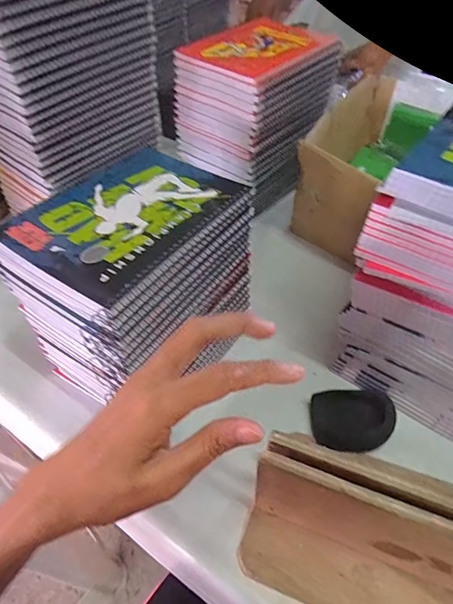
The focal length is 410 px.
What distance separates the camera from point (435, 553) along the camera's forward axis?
1.029 ft

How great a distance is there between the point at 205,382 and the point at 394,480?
18.1cm

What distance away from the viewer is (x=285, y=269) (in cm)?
64.2

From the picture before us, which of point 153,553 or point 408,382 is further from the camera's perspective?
point 408,382

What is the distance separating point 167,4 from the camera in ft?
2.500

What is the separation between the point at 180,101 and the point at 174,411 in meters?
0.511

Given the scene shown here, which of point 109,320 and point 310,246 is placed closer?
point 109,320

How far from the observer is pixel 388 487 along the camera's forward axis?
305 millimetres

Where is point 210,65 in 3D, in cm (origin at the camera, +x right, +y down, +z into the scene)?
(-2.1, -31.0, 54.2)

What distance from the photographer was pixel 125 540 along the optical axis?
1037mm

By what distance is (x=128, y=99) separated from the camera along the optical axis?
0.540 metres

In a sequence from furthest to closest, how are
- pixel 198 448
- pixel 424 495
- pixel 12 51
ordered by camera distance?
pixel 12 51 > pixel 424 495 > pixel 198 448

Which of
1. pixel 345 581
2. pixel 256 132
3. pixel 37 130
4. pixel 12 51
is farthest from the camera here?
pixel 256 132

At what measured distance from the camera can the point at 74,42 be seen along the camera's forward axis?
0.443m

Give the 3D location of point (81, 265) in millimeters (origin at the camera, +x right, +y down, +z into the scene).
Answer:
(-118, -30, 339)

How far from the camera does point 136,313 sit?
33.4cm

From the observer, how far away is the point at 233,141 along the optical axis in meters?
0.574

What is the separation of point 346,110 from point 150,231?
1.330 feet

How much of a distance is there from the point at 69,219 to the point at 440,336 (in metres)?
0.358

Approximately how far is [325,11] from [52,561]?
1502 mm

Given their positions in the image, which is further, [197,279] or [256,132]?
[256,132]

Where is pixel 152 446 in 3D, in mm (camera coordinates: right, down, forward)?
(-39, 77, 221)

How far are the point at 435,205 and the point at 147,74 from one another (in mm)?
410
